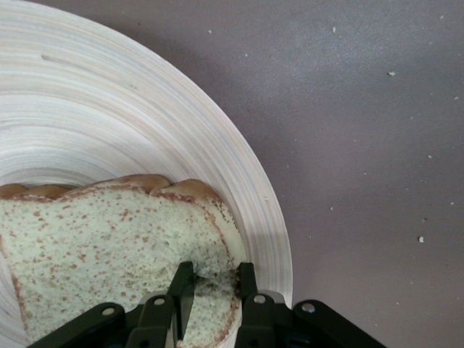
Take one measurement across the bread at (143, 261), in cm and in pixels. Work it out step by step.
True size ~ 13.1 cm
Opposite edges: (6, 261), (242, 261)
Size in pixels = 242 - 6 = 236 px
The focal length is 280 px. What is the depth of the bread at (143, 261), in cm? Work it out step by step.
Depth = focal length * true size / size in pixels = 280 * 13.1 / 236 = 15.5 cm
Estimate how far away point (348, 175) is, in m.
0.184
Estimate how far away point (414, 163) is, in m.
0.183
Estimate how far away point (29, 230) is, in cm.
15.1
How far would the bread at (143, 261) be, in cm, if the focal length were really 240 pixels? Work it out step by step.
Depth = focal length * true size / size in pixels = 240 * 13.1 / 236 = 13.3 cm
